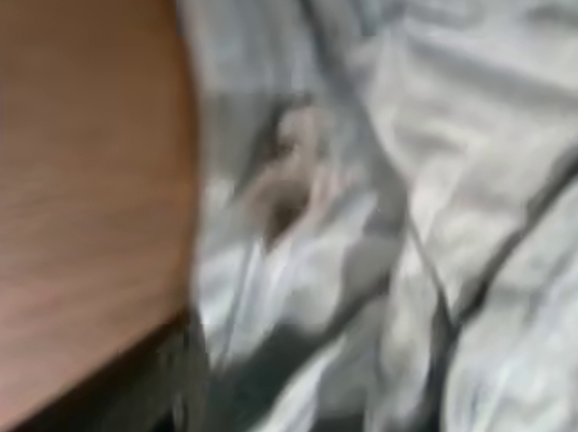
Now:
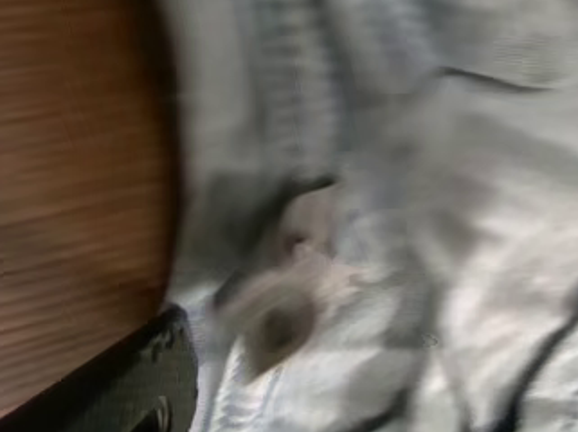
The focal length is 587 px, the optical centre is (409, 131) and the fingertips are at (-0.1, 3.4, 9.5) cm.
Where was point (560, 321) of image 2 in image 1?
[521, 221]
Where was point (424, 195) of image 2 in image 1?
[384, 110]
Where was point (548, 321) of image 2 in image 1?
[509, 220]
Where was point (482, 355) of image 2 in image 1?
[451, 246]
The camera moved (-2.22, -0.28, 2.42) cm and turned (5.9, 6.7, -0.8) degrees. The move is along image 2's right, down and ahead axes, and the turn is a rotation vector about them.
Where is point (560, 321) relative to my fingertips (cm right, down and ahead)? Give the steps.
Match in image 1: (521, 221)
Lens distortion: small
Corrected for the turn = (521, 221) rotated by (-5.9, -6.7, 0.8) degrees = (451, 283)
Shift in x = 451 - 560 = -109 px
Pixels from centre = 451 - 409 = 42 px
Depth = (focal length × move right - pixels from centre × move ahead) / shift = (587 × (-2.22) - 42 × 2.42) / (-109) = (-1303.14 - 101.64) / (-109) = -1404.78 / (-109) = 12.9 cm
Right of the camera = (x - centre x) × depth / focal length = (560 - 409) × 12.9 / 587 = 3.3 cm
Down from the camera = (y - centre y) × depth / focal length = (321 - 131) × 12.9 / 587 = 4.2 cm
Offset = (right, down, depth) - fingertips = (3.3, 4.2, 12.9) - (-0.1, 3.4, 9.5) = (3.4, 0.8, 3.4) cm
Would closing now pinch that exact spot? no
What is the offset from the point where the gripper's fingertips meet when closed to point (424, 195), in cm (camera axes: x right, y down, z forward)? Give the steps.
Match in image 1: (384, 110)
Lens distortion: small
Corrected for the turn = (384, 110) rotated by (-5.9, -6.7, 0.8) degrees = (314, 170)
Shift in x = 314 - 424 = -110 px
Pixels from centre = 314 - 409 = -95 px
Depth = (focal length × move right - pixels from centre × move ahead) / shift = (587 × (-2.22) - (-95) × 2.42) / (-110) = (-1303.14 - (-229.9)) / (-110) = -1073.24 / (-110) = 9.8 cm
Right of the camera = (x - centre x) × depth / focal length = (424 - 409) × 9.8 / 587 = 0.3 cm
Down from the camera = (y - centre y) × depth / focal length = (195 - 131) × 9.8 / 587 = 1.1 cm
Offset = (right, down, depth) - fingertips = (0.3, 1.1, 9.8) - (-0.1, 3.4, 9.5) = (0.4, -2.3, 0.3) cm
Would closing now pinch that exact spot? no
